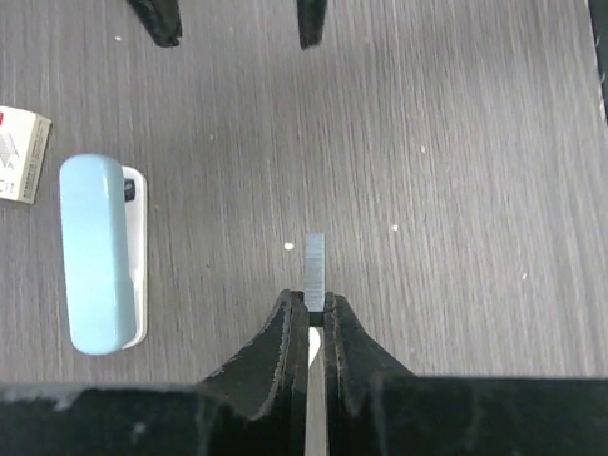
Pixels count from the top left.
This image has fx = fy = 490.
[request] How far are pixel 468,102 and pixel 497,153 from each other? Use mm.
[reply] About 35 millimeters.
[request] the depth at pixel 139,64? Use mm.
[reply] About 315 millimeters.
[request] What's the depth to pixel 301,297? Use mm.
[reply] About 134 millimeters.
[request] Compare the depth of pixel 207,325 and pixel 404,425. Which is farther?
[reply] Pixel 207,325.
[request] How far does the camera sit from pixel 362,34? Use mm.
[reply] About 301 millimeters.
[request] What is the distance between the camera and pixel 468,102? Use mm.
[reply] About 288 millimeters.
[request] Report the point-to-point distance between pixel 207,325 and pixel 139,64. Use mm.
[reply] About 168 millimeters.
